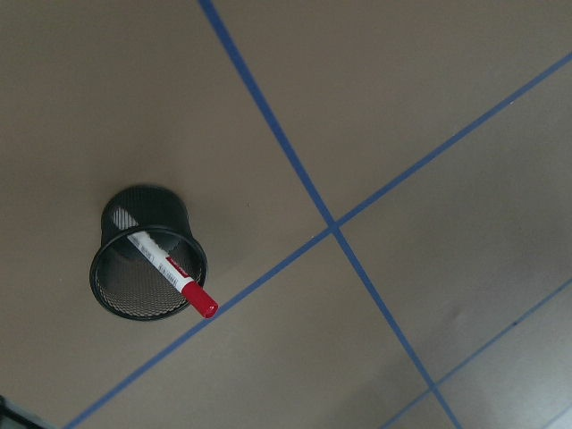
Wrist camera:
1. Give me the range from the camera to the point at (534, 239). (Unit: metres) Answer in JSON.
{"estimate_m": 0.649}
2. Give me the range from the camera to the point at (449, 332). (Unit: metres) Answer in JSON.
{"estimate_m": 0.678}
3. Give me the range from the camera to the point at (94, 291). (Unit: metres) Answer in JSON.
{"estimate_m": 0.330}
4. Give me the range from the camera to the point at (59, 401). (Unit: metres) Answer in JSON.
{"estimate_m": 0.483}
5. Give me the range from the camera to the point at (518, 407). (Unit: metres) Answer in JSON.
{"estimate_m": 0.867}
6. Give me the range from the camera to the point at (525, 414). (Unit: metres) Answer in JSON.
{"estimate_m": 0.890}
